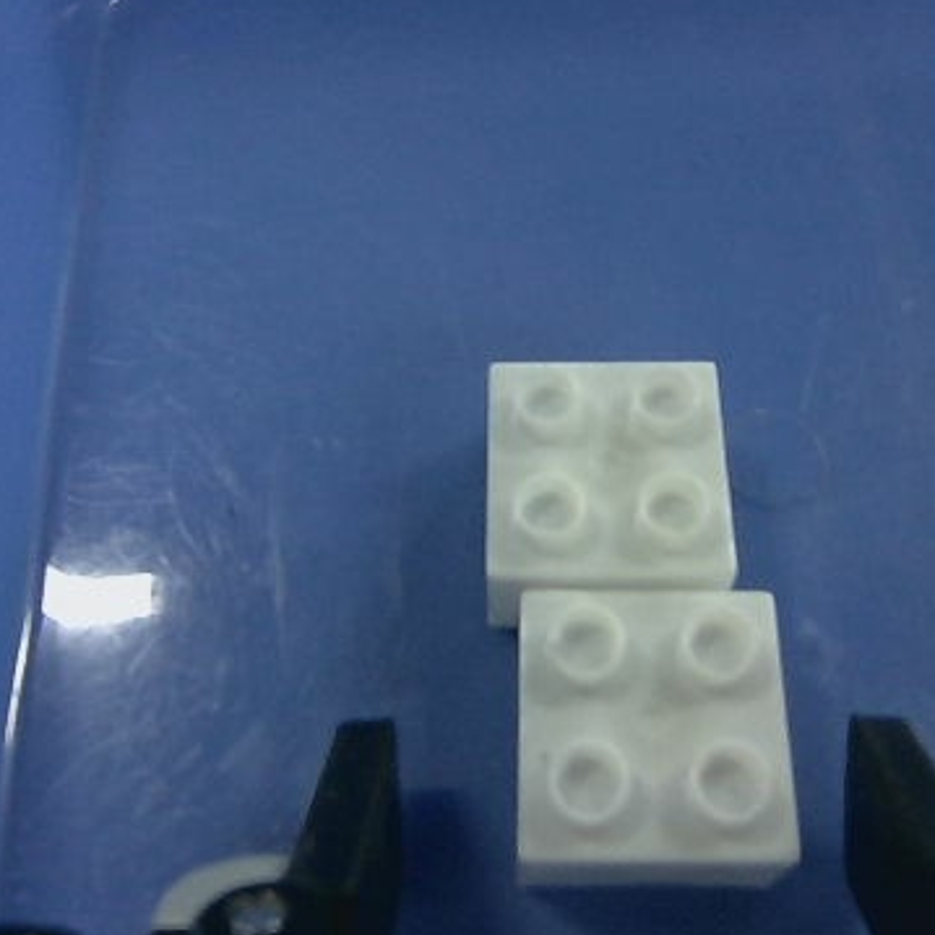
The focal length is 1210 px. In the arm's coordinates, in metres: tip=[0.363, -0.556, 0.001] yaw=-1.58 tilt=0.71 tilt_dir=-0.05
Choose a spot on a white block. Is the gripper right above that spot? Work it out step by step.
White block: pixel (657, 756)
Going straight down, the gripper lands at: (620, 782)
Gap right in the picture ~ 0.003 m
Gap up in the picture ~ -0.003 m
Picture right, in the arm's axes = (cos(yaw), sin(yaw)) = (cos(-1.58), sin(-1.58)) = (-0.009, -1.000)
Picture up, in the arm's axes = (-sin(yaw), cos(yaw)) = (1.000, -0.009)
Move = gap right * picture right + gap up * picture up = 0.003 * (-0.009, -1.000) + (-0.003) * (1.000, -0.009) = (-0.003, -0.003) m
Goal = tip + move = (0.363, -0.556) + (-0.003, -0.003) = (0.360, -0.559) m
Distance to move = sqrt((-0.003)**2 + (-0.003)**2) = 0.004 m
Lined up (within 0.02 m)? 0.004 < 0.02, so yes
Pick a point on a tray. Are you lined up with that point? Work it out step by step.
Tray: pixel (899, 79)
Going straight down, the gripper lands at: (620, 782)
Gap right in the picture ~ 0.059 m
Gap up in the picture ~ 0.125 m
Picture right, in the arm's axes = (cos(yaw), sin(yaw)) = (cos(-1.58), sin(-1.58)) = (-0.009, -1.000)
Picture up, in the arm's axes = (-sin(yaw), cos(yaw)) = (1.000, -0.009)
Move = gap right * picture right + gap up * picture up = 0.059 * (-0.009, -1.000) + 0.125 * (1.000, -0.009) = (0.124, -0.060) m
Goal = tip + move = (0.363, -0.556) + (0.124, -0.060) = (0.487, -0.616) m
Distance to move = sqrt(0.124**2 + (-0.060)**2) = 0.138 m
Lined up (within 0.02 m)? 0.138 >= 0.02, so no
